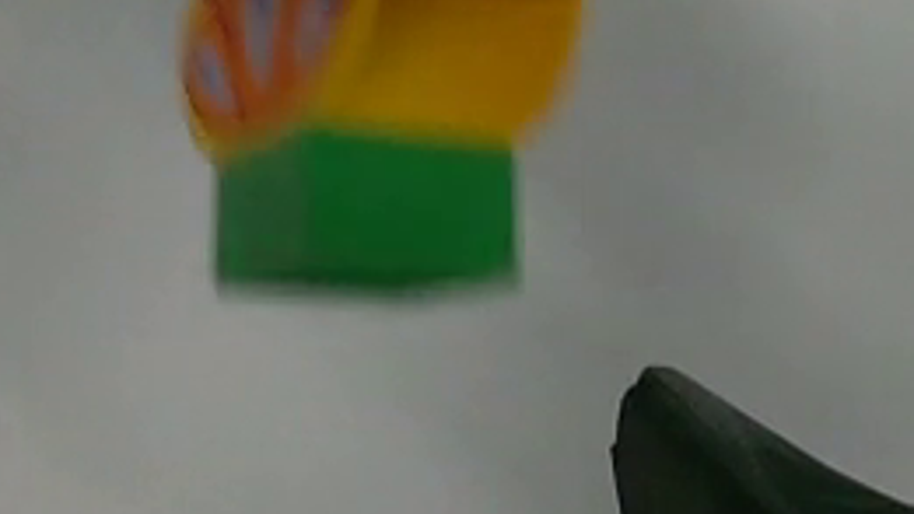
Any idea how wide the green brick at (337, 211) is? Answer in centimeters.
1.9 cm
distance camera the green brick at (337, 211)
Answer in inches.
6.9 in
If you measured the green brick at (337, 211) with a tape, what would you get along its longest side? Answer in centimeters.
4.1 cm
